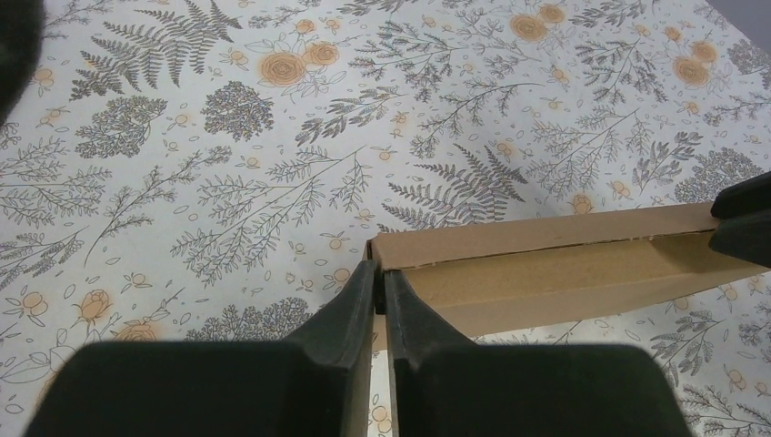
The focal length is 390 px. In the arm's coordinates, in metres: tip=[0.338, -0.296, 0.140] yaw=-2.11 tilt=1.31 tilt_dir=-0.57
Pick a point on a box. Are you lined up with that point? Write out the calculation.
Box: at (512, 275)
Where the gripper would land if lowered straight down: (381, 271)
Gap right in the picture ≈ 0.052 m
Gap up in the picture ≈ 0.000 m
Picture right, in the arm's axes = (cos(yaw), sin(yaw)) = (cos(-2.11), sin(-2.11)) = (-0.513, -0.858)
Picture up, in the arm's axes = (-sin(yaw), cos(yaw)) = (0.858, -0.513)
Move = gap right * picture right + gap up * picture up = 0.052 * (-0.513, -0.858) + 0.000 * (0.858, -0.513) = (-0.027, -0.045) m
Goal = tip + move = (0.338, -0.296) + (-0.027, -0.045) = (0.311, -0.341) m
Distance to move = sqrt((-0.027)^2 + (-0.045)^2) = 0.052 m
Lined up (within 0.02 m)? 0.052 >= 0.02, so no
